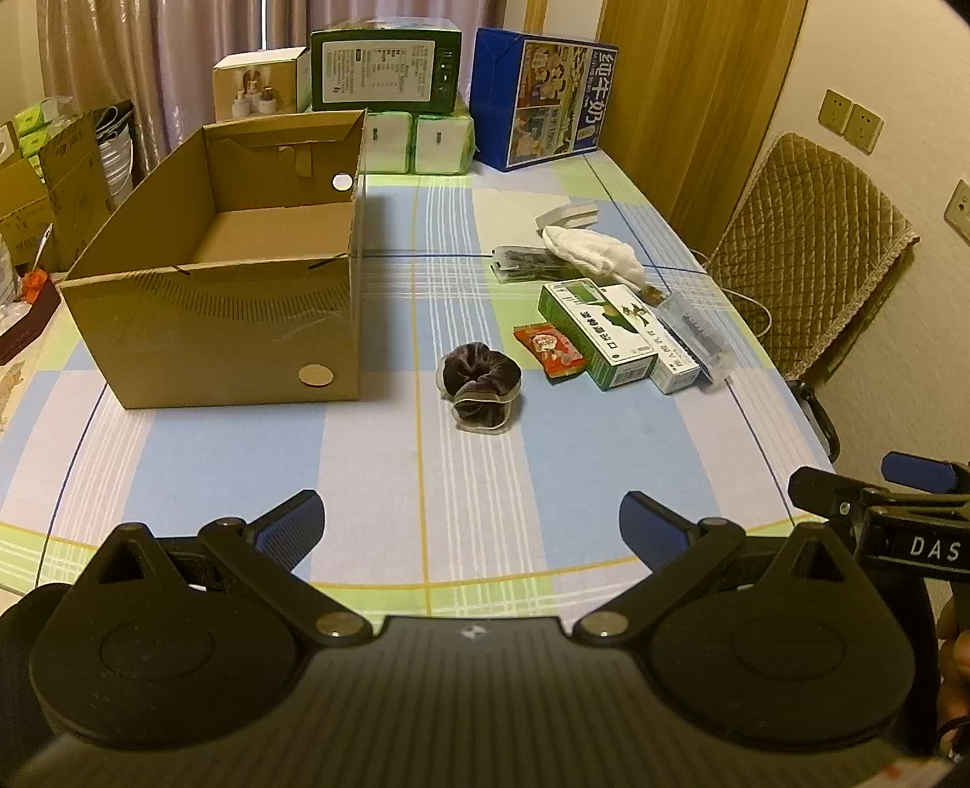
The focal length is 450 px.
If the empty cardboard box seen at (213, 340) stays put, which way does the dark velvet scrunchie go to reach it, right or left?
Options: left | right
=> left
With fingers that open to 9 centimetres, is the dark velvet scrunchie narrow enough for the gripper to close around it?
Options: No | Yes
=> Yes
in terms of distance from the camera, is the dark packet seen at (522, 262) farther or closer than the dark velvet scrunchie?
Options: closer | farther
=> farther
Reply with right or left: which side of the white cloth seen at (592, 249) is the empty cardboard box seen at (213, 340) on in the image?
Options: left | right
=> left
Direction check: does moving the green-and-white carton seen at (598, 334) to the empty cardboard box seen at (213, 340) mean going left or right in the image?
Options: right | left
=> left
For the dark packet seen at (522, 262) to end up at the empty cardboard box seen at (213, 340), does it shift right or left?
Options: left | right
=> left
